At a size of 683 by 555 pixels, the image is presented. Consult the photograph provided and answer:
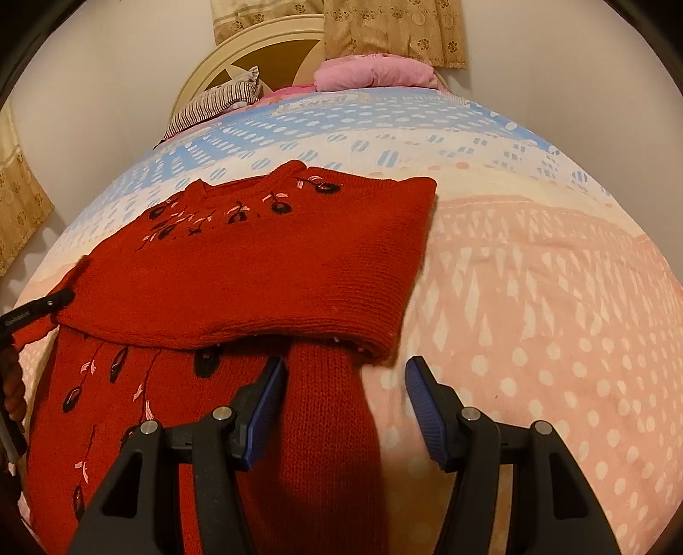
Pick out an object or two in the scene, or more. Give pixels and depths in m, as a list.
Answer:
- sleeve [325,393]: 0.101 m

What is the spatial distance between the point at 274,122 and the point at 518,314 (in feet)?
2.173

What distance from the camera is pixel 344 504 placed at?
73mm

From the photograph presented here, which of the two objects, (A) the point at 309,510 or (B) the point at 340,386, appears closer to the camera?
(A) the point at 309,510

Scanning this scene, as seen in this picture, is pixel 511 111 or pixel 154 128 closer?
pixel 511 111

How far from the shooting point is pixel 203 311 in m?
0.135

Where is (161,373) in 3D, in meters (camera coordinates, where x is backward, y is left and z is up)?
(-0.122, 0.107, -0.046)

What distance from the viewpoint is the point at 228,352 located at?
0.421 feet

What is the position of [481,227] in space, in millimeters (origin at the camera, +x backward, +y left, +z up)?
(-177, -106, 51)

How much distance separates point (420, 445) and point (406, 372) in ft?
0.108

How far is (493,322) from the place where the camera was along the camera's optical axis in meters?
0.126

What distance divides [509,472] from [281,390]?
0.105 metres

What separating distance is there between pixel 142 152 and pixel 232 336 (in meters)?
2.446

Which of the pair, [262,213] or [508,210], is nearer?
[508,210]

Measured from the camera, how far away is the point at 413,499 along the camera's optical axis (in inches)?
3.01

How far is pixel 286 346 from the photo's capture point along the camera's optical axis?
0.406 ft

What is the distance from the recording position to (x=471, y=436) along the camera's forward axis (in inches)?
2.50

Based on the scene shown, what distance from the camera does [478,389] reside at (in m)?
0.102
